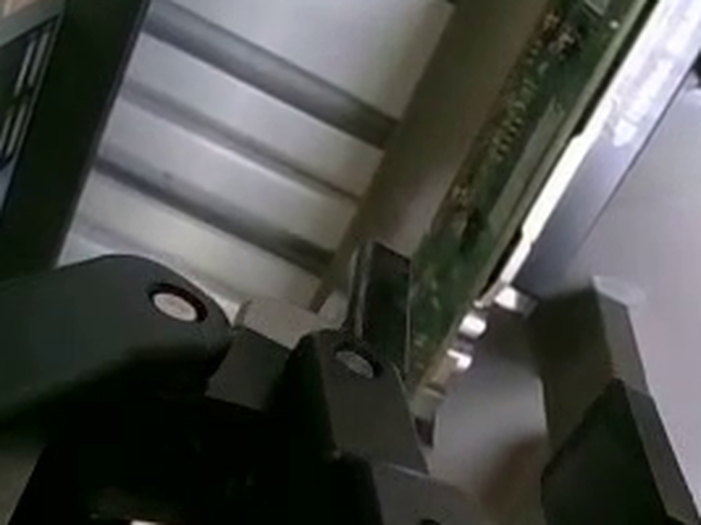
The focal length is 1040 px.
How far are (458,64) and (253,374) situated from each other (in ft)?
0.503

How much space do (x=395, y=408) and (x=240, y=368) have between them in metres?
0.018

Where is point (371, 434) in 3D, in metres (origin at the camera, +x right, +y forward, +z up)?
(0.002, 0.103, -0.017)

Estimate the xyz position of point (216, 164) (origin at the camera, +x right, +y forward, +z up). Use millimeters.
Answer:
(-33, 272, 24)

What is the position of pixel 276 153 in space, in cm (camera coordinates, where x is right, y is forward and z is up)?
(-1.8, 26.9, 2.7)

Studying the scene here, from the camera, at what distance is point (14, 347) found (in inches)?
3.72

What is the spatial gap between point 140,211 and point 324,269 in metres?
0.049

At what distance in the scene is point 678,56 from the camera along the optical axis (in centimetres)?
17.2

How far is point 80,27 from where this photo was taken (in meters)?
0.241

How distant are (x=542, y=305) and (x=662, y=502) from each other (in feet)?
0.492

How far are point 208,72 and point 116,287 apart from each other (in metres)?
0.159

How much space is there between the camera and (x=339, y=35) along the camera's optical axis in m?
0.255

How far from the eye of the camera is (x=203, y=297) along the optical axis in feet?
0.393

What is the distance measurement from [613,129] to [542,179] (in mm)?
15

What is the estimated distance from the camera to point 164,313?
0.367 ft

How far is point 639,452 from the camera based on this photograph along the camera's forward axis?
0.441ft

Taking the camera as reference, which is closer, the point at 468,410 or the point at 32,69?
the point at 32,69

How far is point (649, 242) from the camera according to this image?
0.262 metres

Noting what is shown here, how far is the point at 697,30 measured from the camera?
0.560ft
